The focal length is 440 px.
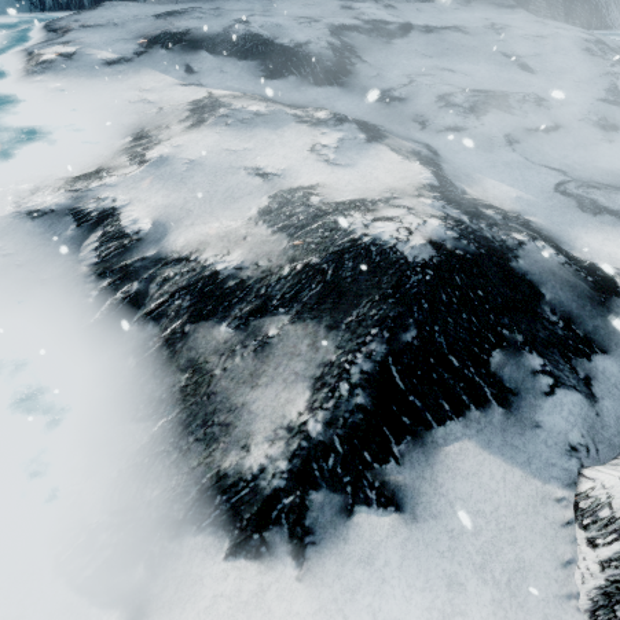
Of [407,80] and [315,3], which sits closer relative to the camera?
[407,80]

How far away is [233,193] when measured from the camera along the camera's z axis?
5608 mm

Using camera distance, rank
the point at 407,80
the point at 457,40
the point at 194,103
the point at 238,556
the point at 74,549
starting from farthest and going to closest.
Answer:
the point at 457,40
the point at 407,80
the point at 194,103
the point at 74,549
the point at 238,556

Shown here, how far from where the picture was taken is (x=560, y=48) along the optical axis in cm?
1177

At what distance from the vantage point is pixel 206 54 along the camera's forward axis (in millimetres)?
9925

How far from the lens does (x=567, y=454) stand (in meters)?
3.12

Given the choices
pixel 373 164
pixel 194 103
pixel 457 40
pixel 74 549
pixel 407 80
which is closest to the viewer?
pixel 74 549

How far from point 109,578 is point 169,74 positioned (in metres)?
9.29

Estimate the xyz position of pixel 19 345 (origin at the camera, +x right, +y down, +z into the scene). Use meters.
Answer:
(-2.66, 0.35, 4.37)

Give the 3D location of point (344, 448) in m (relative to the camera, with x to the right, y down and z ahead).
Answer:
(0.26, 1.01, 3.12)

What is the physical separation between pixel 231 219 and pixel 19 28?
38.6ft

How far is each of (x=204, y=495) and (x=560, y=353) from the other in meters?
3.14

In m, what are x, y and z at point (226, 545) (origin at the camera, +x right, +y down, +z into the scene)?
(-0.53, 1.52, 2.83)

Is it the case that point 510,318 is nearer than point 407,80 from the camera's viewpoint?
Yes

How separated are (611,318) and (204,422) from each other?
388 centimetres

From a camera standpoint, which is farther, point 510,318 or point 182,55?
point 182,55

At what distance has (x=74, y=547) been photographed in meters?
3.03

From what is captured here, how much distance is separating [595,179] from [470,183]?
218 cm

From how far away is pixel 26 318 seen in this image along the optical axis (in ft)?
15.0

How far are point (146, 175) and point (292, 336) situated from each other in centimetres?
356

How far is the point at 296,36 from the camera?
1028 centimetres

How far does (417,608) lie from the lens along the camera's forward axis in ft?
8.32

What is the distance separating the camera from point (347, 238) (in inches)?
168
